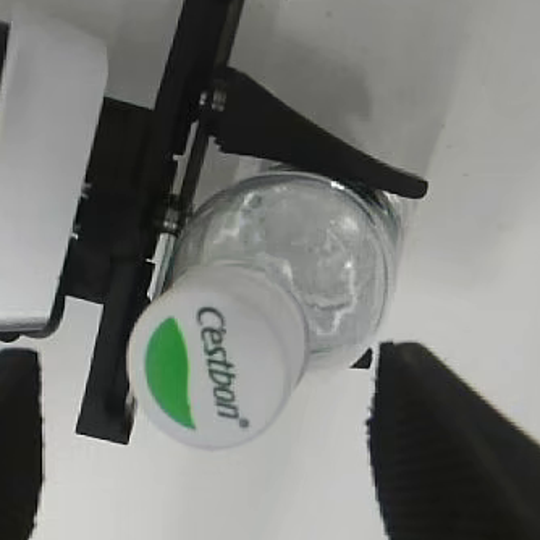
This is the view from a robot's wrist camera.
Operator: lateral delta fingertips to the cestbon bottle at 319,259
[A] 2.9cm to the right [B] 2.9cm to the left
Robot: A
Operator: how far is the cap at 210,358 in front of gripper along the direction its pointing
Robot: 2.1cm.
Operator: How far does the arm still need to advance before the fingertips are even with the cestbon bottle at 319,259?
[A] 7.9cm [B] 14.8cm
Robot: A
